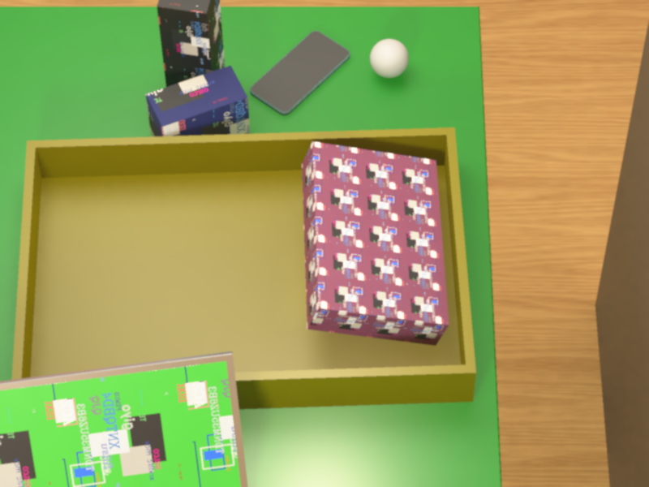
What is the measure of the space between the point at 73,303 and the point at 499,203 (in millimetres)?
1340

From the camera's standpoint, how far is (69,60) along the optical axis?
3021 millimetres

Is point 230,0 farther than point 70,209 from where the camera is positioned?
Yes

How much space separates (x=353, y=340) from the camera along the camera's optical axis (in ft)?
8.98

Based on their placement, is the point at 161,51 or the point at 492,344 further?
the point at 161,51

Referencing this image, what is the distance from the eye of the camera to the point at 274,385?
2.63 meters

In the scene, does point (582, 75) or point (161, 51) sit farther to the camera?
point (582, 75)

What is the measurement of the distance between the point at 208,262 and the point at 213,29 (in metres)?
0.33

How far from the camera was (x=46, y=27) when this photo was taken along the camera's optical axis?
3.06 metres

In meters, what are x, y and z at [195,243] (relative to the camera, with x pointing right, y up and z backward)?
(-0.180, 0.001, -2.829)

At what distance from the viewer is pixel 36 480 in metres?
2.54

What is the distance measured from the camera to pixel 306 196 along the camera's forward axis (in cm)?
279.0

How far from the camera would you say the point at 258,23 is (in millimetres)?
3059

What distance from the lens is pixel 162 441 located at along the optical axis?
8.341 ft

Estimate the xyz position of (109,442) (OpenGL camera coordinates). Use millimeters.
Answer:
(-269, -249, -2534)

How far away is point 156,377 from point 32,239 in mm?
367

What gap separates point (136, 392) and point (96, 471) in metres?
0.12
